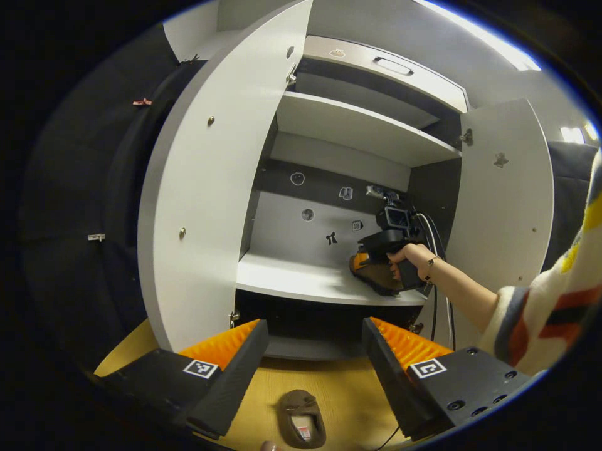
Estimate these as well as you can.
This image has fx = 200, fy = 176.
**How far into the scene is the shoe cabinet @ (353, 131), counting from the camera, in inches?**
The shoe cabinet @ (353, 131) appears at a camera distance of 19.2 inches.

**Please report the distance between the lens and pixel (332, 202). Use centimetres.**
From where the picture was taken, pixel (332, 202) is about 64.2 centimetres away.

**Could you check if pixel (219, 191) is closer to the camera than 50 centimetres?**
yes

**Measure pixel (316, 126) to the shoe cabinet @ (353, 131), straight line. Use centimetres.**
The straight-line distance between pixel (316, 126) and the shoe cabinet @ (353, 131) is 10.7 centimetres.

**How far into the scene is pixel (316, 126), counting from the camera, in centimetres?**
Pixel (316, 126) lies at roughly 50.8 centimetres from the camera.

